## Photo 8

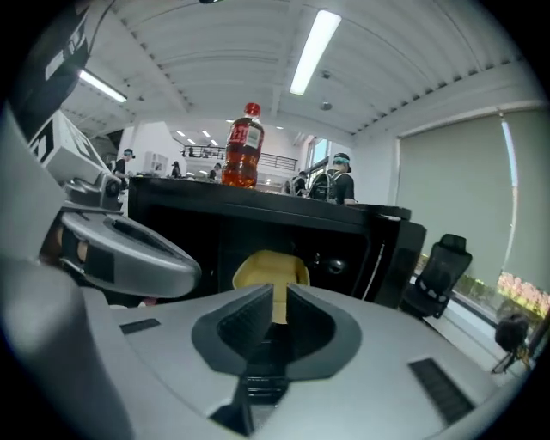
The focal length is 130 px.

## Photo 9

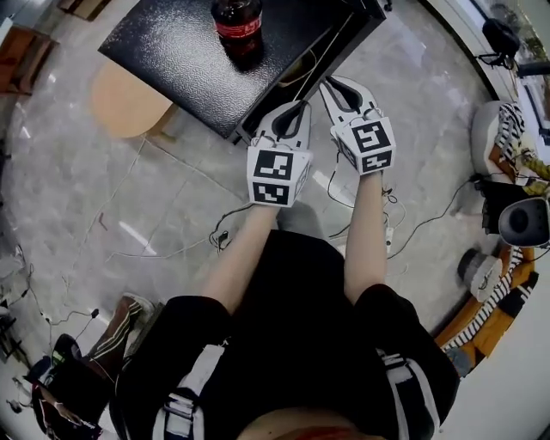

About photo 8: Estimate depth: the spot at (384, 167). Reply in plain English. The estimated depth of the spot at (384, 167) from the camera is 180 centimetres.
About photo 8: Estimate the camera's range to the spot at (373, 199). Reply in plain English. From the lens, the spot at (373, 199) is about 204 centimetres away.
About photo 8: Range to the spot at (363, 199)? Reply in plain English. In camera coordinates, the spot at (363, 199) has a depth of 227 centimetres.
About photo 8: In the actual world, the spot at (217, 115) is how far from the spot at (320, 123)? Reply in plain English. Between the spot at (217, 115) and the spot at (320, 123), the distance is 212 centimetres.
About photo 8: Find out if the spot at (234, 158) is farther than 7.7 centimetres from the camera Yes.
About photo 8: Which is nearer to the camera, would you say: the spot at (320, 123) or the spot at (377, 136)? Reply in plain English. Of the spot at (320, 123) and the spot at (377, 136), the shallower in depth is the spot at (377, 136).
